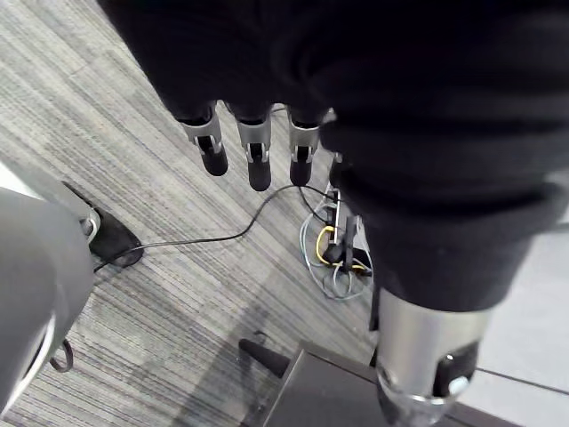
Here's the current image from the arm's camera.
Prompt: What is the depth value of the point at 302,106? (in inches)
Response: roughly 3.2 in

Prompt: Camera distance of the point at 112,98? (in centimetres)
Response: roughly 54.1 cm

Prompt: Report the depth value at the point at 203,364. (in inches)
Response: roughly 23.1 in

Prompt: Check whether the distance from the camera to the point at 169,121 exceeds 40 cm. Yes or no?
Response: yes

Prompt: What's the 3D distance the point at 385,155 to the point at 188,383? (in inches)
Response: roughly 26.0 in

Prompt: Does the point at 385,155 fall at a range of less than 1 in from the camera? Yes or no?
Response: no

